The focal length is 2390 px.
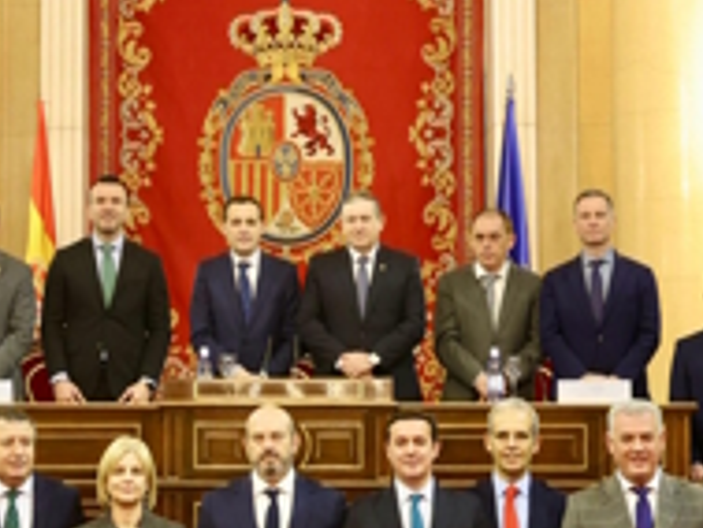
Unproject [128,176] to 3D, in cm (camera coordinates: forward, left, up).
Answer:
(1137, 107, 42)

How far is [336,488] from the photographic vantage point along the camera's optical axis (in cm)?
634

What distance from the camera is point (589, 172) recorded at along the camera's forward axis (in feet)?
36.8

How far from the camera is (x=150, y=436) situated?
274 inches

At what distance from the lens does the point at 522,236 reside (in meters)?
10.3

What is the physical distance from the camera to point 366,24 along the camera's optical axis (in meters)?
11.6

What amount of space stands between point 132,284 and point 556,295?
1354 millimetres

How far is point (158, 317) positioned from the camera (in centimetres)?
768

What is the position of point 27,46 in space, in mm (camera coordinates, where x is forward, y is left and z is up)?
(11343, 1539, 1033)

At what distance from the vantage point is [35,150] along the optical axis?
10.4 m

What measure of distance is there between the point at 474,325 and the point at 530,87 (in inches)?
153

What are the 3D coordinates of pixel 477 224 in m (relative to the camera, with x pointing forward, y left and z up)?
(7.60, -0.40, 0.12)

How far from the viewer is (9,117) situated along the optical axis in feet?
36.9

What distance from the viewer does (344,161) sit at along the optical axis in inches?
451
